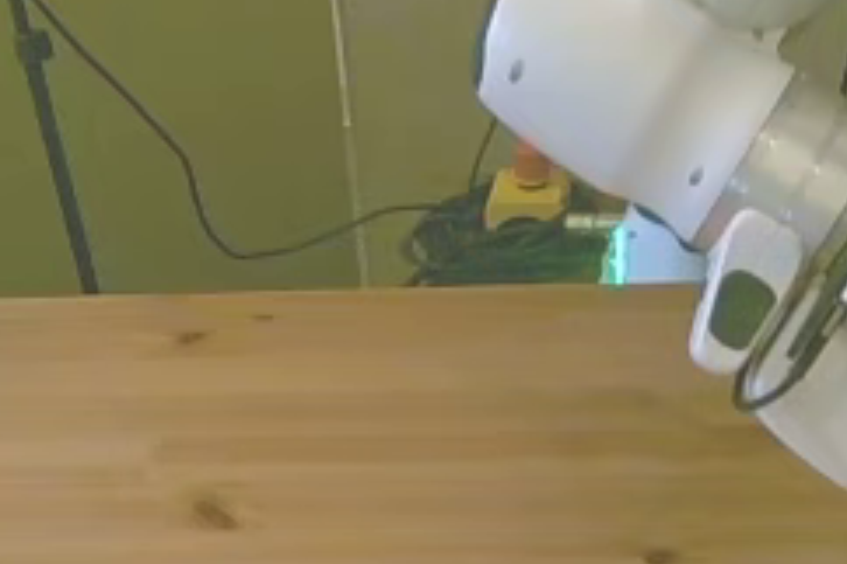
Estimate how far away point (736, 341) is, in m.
0.580
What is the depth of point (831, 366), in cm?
59.3
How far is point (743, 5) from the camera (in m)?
0.586
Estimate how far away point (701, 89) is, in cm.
56.9
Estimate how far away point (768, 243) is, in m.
0.569
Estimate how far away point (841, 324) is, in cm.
59.2
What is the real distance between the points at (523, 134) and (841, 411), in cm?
18.1
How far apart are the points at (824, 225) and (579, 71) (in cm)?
11.8
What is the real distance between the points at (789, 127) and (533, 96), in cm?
10.6
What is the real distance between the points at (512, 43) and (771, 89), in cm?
10.9
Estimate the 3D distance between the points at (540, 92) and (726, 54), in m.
0.079
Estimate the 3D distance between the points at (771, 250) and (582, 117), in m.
0.095
